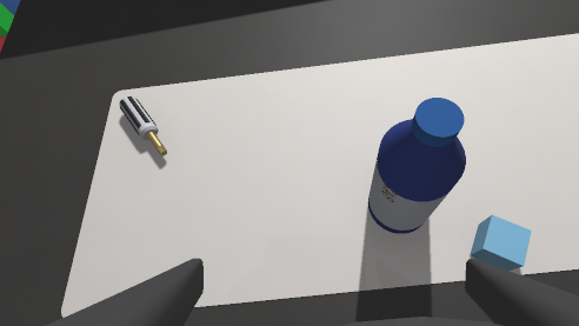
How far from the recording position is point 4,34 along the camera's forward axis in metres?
1.794

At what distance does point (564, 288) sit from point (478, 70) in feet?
0.887

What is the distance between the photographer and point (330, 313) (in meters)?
0.325

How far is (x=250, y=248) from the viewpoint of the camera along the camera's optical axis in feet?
1.192

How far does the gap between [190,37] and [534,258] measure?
534 millimetres

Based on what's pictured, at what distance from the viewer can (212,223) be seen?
15.04 inches

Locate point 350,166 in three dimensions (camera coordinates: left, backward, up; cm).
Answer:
(-7.2, -38.8, -0.4)

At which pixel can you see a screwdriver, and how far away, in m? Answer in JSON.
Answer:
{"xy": [141, 121], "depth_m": 0.430}

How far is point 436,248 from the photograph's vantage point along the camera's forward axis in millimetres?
335

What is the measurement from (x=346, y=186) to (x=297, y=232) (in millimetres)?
76

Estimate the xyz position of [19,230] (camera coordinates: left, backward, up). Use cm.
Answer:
(31.7, -41.4, -7.8)

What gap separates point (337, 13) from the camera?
50.1 cm

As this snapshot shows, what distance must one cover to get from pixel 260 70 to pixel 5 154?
36.0 cm

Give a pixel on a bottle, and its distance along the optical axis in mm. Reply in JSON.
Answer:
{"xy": [417, 166], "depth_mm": 227}

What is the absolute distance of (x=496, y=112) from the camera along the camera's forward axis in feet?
1.282

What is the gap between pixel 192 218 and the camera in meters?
0.388

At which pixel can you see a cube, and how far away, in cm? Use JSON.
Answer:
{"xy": [500, 243], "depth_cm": 29.5}
